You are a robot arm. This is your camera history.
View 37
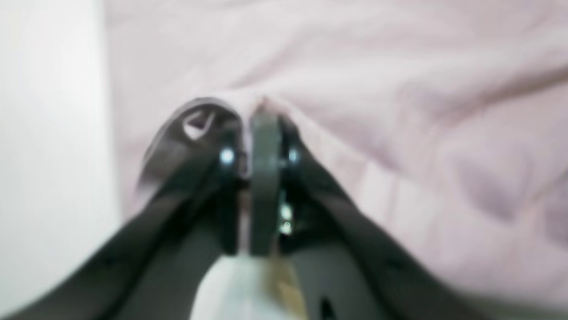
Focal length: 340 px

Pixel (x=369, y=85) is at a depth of 205 mm.
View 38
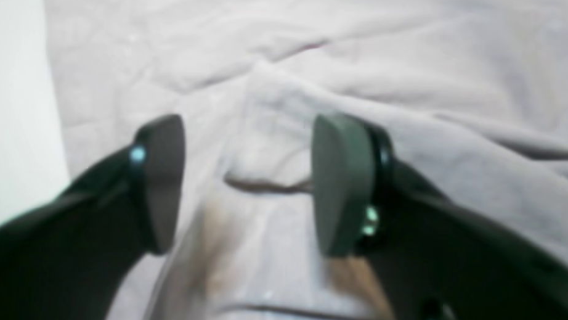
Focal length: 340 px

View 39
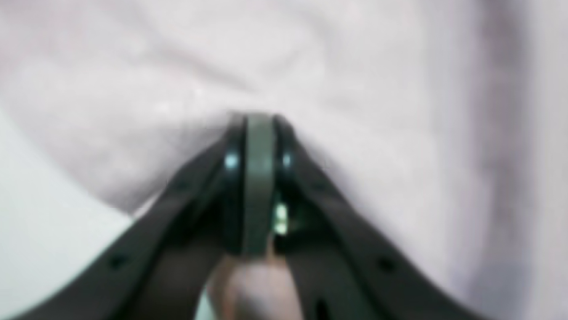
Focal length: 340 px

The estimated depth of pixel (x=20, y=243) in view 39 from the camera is 113 mm.
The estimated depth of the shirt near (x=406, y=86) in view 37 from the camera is 204 mm.
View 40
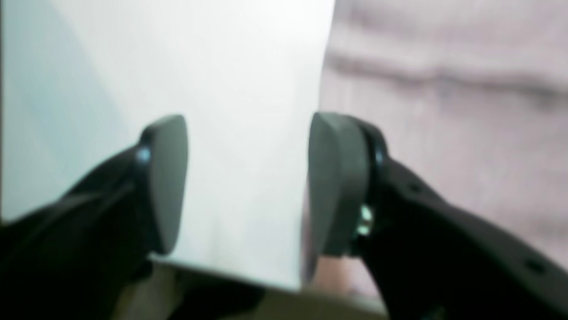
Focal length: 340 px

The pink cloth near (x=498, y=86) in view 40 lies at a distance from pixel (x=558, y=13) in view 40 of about 41 mm.
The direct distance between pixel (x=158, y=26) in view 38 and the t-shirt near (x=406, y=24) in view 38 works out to 132 mm.
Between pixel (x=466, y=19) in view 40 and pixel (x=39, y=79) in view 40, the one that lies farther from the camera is pixel (x=39, y=79) in view 40.
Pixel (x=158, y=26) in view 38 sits 179 mm from the camera.
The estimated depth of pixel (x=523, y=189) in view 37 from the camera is 201 mm.
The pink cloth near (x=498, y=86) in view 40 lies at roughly 176 mm from the camera.
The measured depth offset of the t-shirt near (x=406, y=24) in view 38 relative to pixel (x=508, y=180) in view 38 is 41 mm.
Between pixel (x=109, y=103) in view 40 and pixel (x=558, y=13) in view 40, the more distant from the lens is pixel (x=109, y=103) in view 40.
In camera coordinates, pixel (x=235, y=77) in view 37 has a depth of 201 mm.
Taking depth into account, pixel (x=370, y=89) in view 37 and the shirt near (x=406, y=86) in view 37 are 21 mm apart.
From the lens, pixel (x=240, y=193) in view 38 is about 156 mm away.
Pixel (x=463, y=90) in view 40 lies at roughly 179 mm from the camera.
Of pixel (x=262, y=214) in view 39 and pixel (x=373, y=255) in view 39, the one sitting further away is pixel (x=262, y=214) in view 39.
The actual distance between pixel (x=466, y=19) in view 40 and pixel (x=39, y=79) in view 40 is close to 279 mm.
